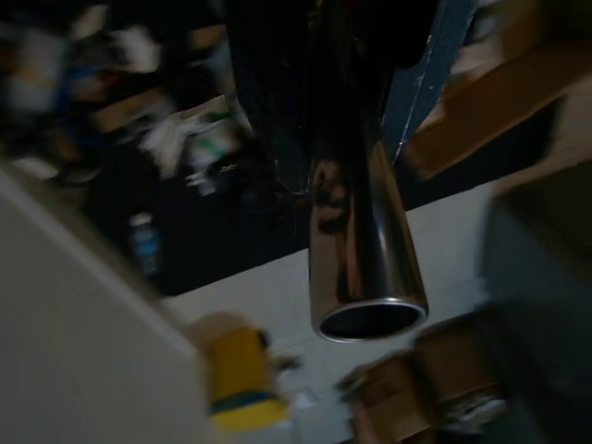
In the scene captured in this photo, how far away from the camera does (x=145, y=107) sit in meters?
0.68

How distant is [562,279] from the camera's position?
0.91 m

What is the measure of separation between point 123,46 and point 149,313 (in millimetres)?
661

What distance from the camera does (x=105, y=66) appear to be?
0.62 meters

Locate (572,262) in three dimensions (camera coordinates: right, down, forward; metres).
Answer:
(0.698, 0.081, 0.888)

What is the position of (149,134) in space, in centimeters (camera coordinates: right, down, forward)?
(-28.1, -18.7, 71.2)

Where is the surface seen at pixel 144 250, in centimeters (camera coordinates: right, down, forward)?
(-36.0, 5.0, 88.5)

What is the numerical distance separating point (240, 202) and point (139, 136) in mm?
252

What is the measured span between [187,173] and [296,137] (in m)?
0.78

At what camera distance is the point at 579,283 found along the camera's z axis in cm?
85.1

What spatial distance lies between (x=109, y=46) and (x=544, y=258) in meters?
1.11

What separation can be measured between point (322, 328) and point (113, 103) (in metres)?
0.73

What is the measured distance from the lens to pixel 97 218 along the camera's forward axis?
0.85m

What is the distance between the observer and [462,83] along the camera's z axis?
0.80 metres

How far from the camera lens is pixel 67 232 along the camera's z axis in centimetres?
78.8

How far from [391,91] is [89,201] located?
89.1cm

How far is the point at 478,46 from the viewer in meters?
0.73

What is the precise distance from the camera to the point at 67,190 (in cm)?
78.3
